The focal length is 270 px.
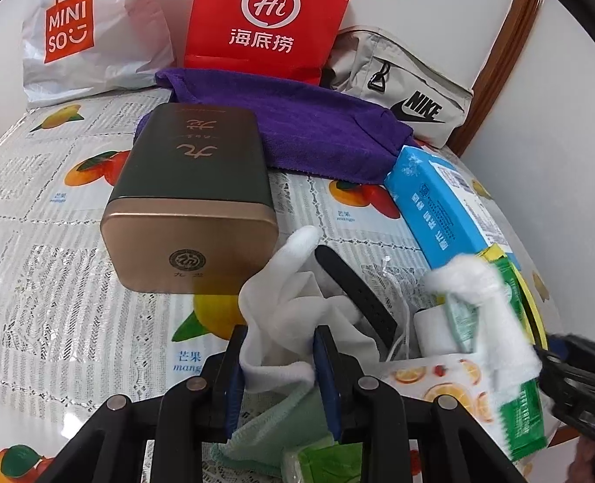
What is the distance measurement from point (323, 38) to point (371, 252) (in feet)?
1.166

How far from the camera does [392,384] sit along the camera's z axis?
102 millimetres

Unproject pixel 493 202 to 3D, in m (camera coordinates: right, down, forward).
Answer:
(0.421, -0.095, 0.460)

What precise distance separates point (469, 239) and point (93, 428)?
24.8 cm

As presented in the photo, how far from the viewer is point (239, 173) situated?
0.407 feet

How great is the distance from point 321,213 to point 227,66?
0.311 m

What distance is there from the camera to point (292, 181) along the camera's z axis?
24.0 centimetres

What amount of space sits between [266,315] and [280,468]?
76 mm

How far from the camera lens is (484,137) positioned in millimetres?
595

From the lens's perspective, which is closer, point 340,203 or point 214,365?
point 214,365

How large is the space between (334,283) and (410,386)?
0.077 meters

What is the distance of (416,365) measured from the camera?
0.359ft

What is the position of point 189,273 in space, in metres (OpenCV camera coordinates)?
(-0.055, 0.016, 0.127)

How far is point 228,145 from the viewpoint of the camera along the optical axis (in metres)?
0.138

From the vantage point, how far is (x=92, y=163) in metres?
0.181

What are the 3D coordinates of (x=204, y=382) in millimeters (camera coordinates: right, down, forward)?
(-29, 44, 72)

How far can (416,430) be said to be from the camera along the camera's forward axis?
0.197ft

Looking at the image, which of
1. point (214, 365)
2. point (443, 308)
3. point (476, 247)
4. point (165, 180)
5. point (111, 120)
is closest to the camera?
point (214, 365)

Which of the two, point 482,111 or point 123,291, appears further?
point 482,111

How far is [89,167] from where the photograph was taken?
17.8 centimetres

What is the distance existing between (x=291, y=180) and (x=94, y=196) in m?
0.170

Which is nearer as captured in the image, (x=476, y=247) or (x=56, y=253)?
(x=56, y=253)

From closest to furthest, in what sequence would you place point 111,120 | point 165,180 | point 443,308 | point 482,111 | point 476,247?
point 165,180
point 443,308
point 476,247
point 111,120
point 482,111
